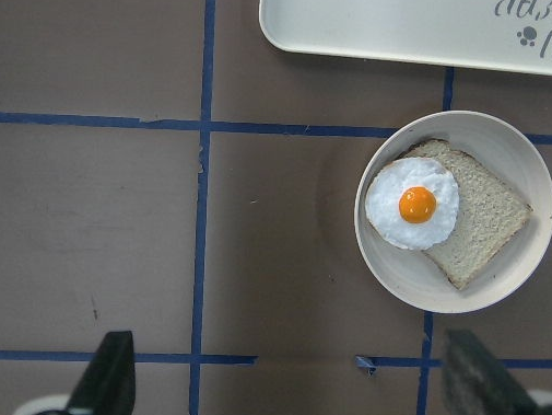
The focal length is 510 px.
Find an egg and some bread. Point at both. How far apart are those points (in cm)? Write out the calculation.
Egg: at (412, 197), depth ~ 48.2 cm
Bread: at (493, 211), depth ~ 50.0 cm
Offset across the image ~ 8.7 cm
Depth offset = 50.0 - 48.2 = 1.8 cm
Straight-line distance = sqrt(offset across the image**2 + depth offset**2) = sqrt(8.7**2 + 1.8**2) = 8.9 cm
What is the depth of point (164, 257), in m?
0.511
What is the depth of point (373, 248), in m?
0.502
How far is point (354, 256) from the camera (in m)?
0.519
